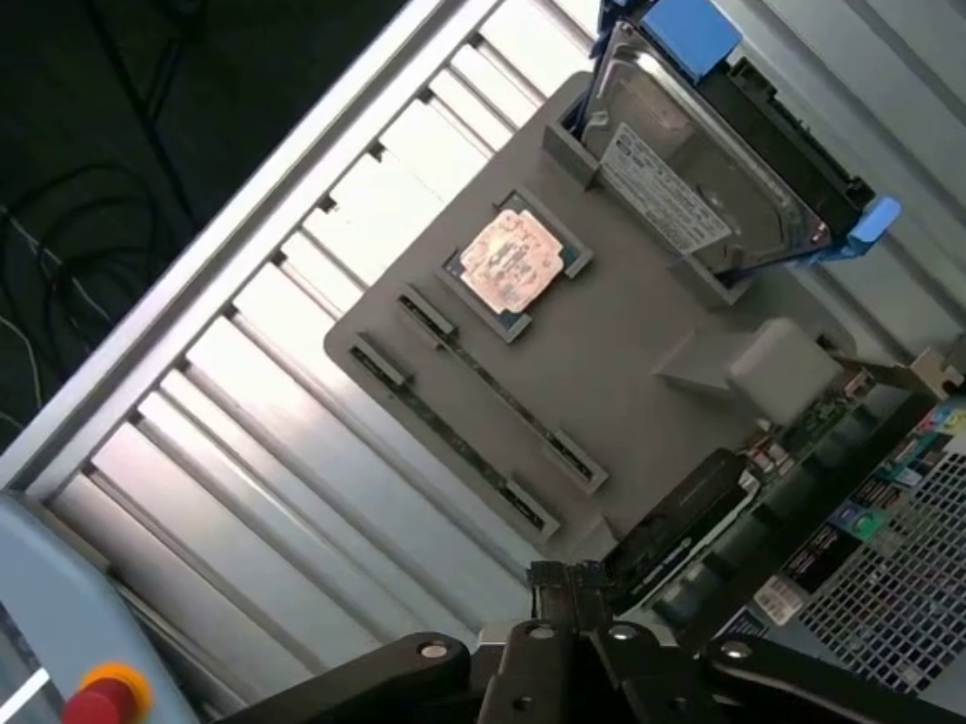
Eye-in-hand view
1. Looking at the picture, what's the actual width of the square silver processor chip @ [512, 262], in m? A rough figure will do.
Around 0.05 meters, I'd say.
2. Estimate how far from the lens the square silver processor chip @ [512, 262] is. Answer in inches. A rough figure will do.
Around 13 inches.
